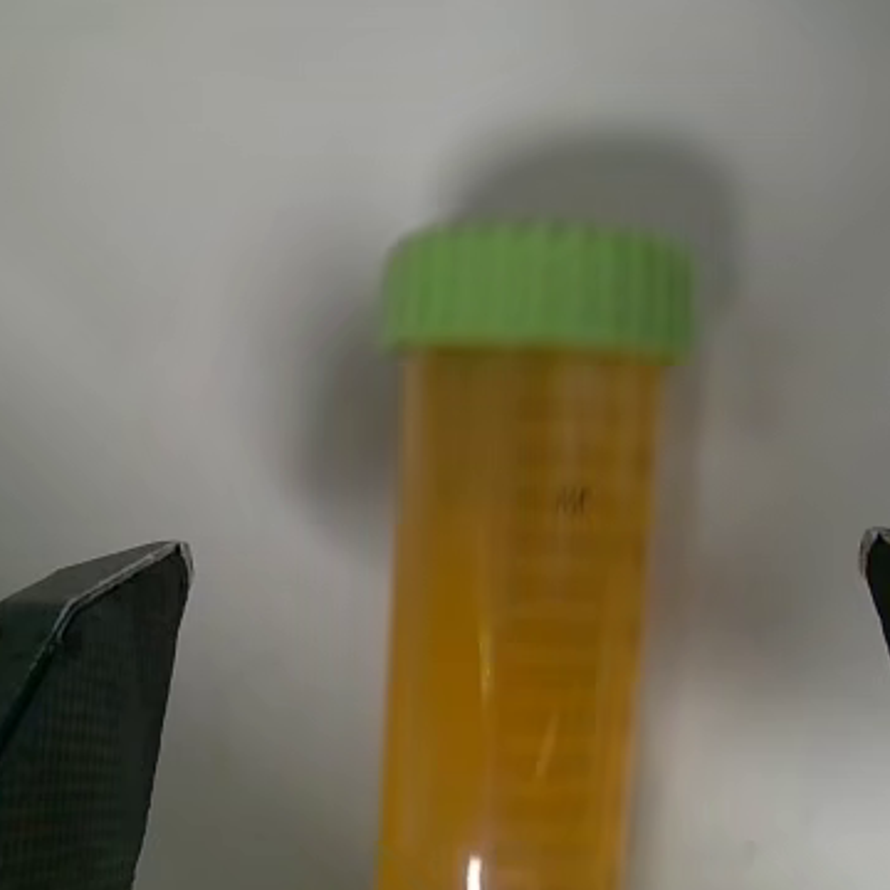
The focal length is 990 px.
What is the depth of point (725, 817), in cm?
11.5
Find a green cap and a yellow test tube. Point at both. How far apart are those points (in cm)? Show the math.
Green cap: pixel (483, 285), depth ~ 9.7 cm
Yellow test tube: pixel (540, 334), depth ~ 9.7 cm
Difference across the image ~ 0.7 cm
Depth difference = 9.7 - 9.7 = 0.0 cm
Straight-line distance = sqrt(difference across the image**2 + depth difference**2) = sqrt(0.7**2 + 0.0**2) = 0.7 cm
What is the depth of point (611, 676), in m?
0.105
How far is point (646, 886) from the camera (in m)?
0.118
